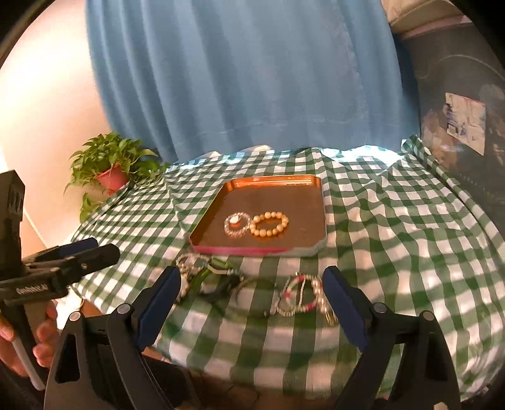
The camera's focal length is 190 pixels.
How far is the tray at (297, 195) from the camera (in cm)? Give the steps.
Physical span ≈ 25.5 cm
Opposite edges: (203, 215), (324, 215)
Span in the image = 324 − 203 = 121 px
Depth = focal length × physical span ÷ span in the image = 190 × 25.5 ÷ 121 = 40.0 cm
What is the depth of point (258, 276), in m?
0.277
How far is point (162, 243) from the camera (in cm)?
38.7
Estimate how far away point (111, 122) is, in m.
0.723
